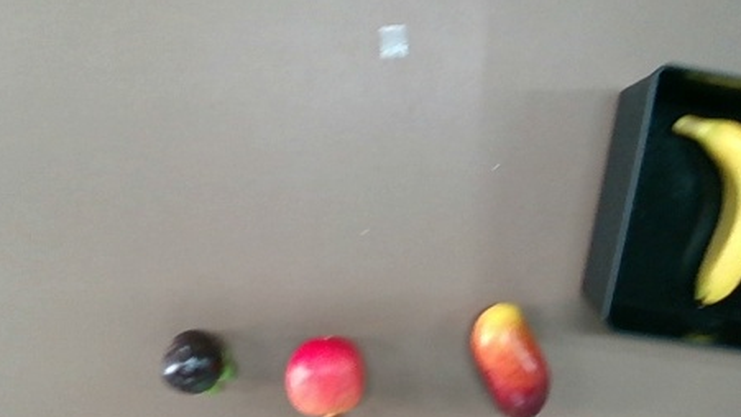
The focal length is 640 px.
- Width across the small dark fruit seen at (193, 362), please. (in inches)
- about 2.7 inches
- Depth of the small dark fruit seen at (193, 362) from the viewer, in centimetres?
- about 60.6 centimetres
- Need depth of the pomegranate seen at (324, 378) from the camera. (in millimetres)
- about 599 millimetres
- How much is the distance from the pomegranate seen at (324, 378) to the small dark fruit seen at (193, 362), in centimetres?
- about 12.7 centimetres
